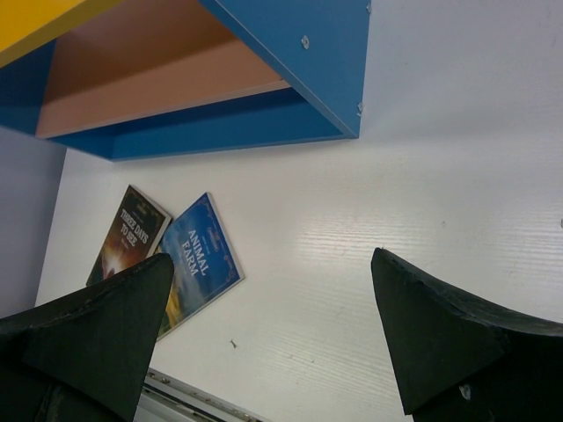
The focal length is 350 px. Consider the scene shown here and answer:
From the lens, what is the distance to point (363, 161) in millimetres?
389

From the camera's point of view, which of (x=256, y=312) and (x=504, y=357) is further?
(x=256, y=312)

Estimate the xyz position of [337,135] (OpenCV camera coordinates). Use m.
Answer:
(0.062, -0.089, 0.399)

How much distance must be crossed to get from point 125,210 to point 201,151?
19.0 cm

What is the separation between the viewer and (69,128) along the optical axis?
1.621 ft

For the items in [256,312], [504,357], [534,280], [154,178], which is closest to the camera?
[504,357]

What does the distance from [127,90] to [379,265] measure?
15.93 inches

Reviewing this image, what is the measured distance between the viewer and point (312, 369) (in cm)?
37.8

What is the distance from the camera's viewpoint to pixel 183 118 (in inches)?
22.25

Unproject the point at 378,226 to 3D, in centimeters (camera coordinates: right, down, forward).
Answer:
(10.1, 1.3, 36.6)

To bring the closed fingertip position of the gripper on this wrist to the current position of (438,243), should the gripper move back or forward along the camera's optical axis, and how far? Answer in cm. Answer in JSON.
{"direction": "forward", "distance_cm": 18.2}

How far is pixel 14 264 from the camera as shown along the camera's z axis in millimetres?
739

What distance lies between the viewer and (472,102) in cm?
33.6

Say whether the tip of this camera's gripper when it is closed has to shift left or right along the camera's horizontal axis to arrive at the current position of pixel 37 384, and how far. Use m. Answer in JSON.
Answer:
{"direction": "left", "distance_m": 0.043}

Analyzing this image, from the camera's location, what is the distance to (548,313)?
0.907 feet

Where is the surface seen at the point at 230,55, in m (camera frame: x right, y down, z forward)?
(-0.050, -0.150, 0.328)

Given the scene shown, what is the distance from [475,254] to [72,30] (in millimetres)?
640

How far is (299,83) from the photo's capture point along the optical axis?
0.947 ft

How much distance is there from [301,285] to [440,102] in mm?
247

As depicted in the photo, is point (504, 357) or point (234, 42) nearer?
point (504, 357)

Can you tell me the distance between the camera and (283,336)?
1.328ft

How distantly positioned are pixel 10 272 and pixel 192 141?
537 mm

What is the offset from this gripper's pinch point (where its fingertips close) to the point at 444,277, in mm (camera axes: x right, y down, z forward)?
(156, 40, 174)

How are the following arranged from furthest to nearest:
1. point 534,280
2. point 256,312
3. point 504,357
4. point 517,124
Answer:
1. point 256,312
2. point 517,124
3. point 534,280
4. point 504,357

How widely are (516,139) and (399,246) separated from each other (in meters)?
0.143

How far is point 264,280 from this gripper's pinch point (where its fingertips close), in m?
0.292

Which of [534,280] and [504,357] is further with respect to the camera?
[534,280]
